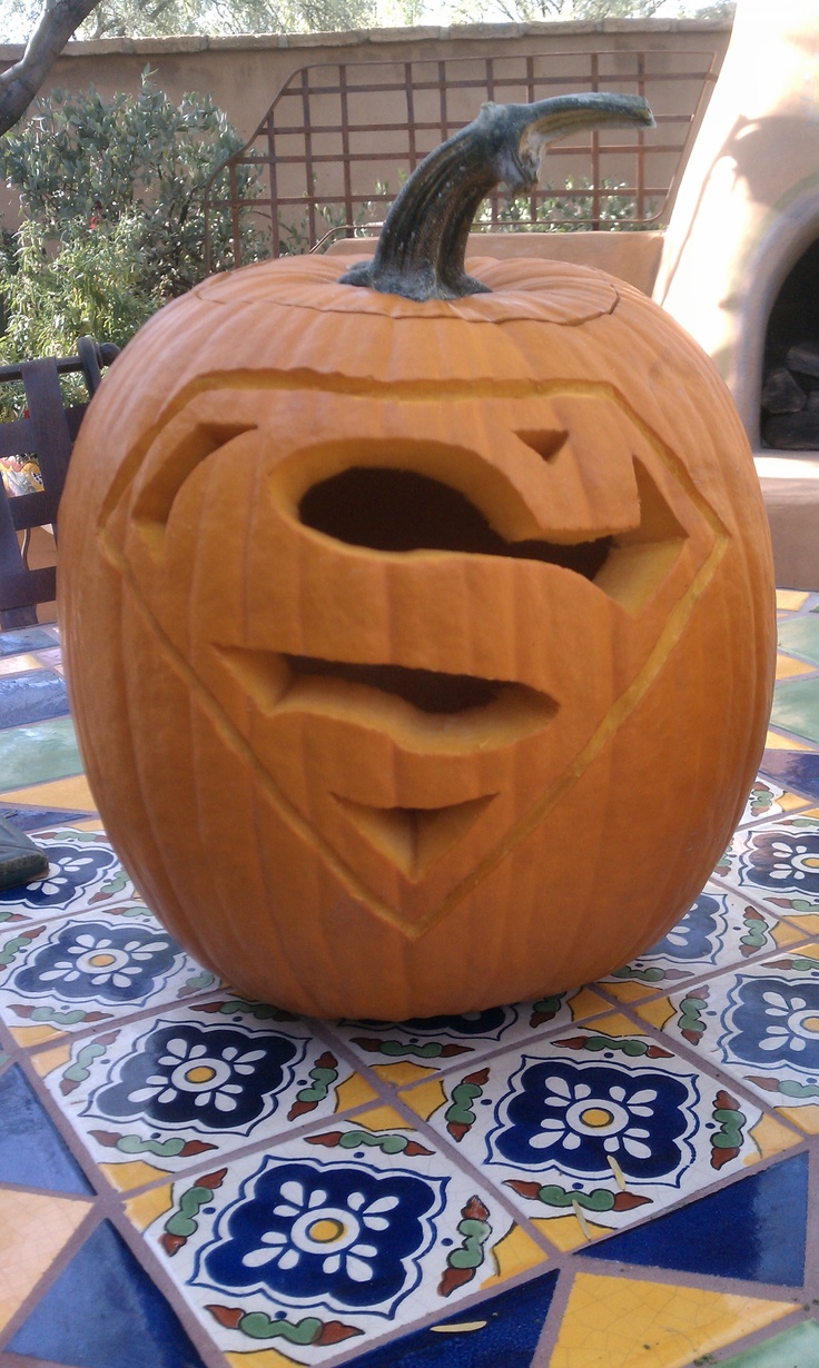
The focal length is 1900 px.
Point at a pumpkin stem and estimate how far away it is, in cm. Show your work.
Position in the image: (467, 184)
Opposite edges: (366, 285), (601, 93)
Apparent size = √((601 − 366)² + (285 − 93)²) = 303 px
True size ≈ 12.0 cm
Distance from the camera = focal length × true size ÷ apparent size = 1900 × 12.0 ÷ 303 = 75.2 cm
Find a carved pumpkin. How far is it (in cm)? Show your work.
Position in the image: (416, 611)
Opposite edges: (396, 1014), (444, 145)
Apparent size = √((444 − 396)² + (1014 − 145)²) = 870 px
True size ≈ 33.4 cm
Distance from the camera = focal length × true size ÷ apparent size = 1900 × 33.4 ÷ 870 = 72.9 cm
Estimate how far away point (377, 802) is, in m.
0.717
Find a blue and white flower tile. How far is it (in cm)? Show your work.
Position in the image: (333, 1238)
Opposite edges: (156, 1250), (517, 1226)
Apparent size = √((517 − 156)² + (1250 − 1226)²) = 362 px
True size ≈ 12.9 cm
Distance from the camera = focal length × true size ÷ apparent size = 1900 × 12.9 ÷ 362 = 67.7 cm
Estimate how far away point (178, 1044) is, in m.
0.793
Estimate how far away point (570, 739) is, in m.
0.717
